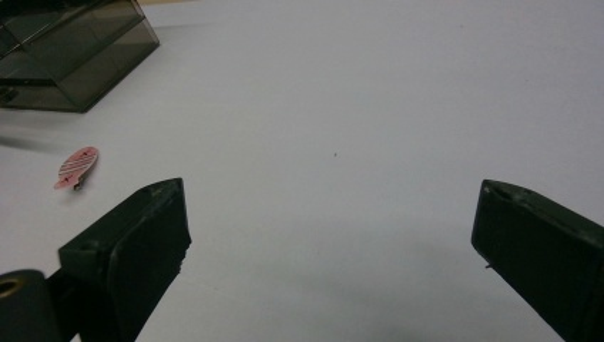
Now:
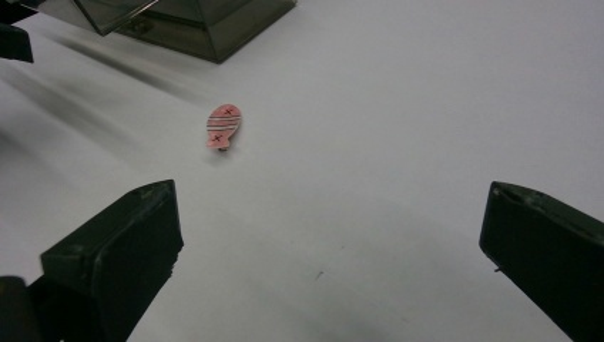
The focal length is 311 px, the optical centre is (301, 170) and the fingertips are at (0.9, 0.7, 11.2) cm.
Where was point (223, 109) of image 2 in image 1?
[80, 152]
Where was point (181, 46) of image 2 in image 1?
[46, 105]
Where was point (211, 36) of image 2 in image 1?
[64, 89]
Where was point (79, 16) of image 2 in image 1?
out of view
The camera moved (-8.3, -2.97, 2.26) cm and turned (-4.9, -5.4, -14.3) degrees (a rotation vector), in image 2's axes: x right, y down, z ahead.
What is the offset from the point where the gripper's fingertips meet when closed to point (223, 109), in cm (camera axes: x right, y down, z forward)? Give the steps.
Match in image 1: (80, 152)
Lens distortion: small
With the camera's turn undone = (80, 152) rotated by (4.9, 5.4, 14.3) degrees = (132, 79)
Disparity in x = 132 − 223 = -91 px
Pixels from centre = 132 − 301 = -169 px
Depth = (focal length × move right − pixels from centre × move ahead) ÷ disparity = (311 × (-8.3) − (-169) × 2.26) ÷ (-91) = (-2581.3 − (-381.94)) ÷ (-91) = -2199.36 ÷ (-91) = 24.2 cm
Right of the camera = (x − centre x) × depth ÷ focal length = (223 − 301) × 24.2 ÷ 311 = -6.1 cm
Down from the camera = (y − centre y) × depth ÷ focal length = (109 − 170) × 24.2 ÷ 311 = -4.7 cm
From the fingertips = (right, down, depth) − fingertips = (-6.1, -4.7, 24.2) − (0.9, 0.7, 11.2) = (-7.0, -5.4, 13.0) cm
Between the fingers? no
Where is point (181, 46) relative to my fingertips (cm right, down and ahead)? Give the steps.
Match in image 1: (46, 105)
Lens distortion: small
With the camera's turn undone = (46, 105) rotated by (4.9, 5.4, 14.3) degrees = (111, 26)
Disparity in x = 111 − 181 = -70 px
Pixels from centre = 111 − 301 = -190 px
Depth = (focal length × move right − pixels from centre × move ahead) ÷ disparity = (311 × (-8.3) − (-190) × 2.26) ÷ (-70) = (-2581.3 − (-429.4)) ÷ (-70) = -2151.9 ÷ (-70) = 30.7 cm
Right of the camera ≈ -11.9 cm
Down from the camera ≈ -12.4 cm
From the fingertips = (right, down, depth) − fingertips = (-11.9, -12.4, 30.7) − (0.9, 0.7, 11.2) = (-12.8, -13.1, 19.5) cm
Between the fingers? no
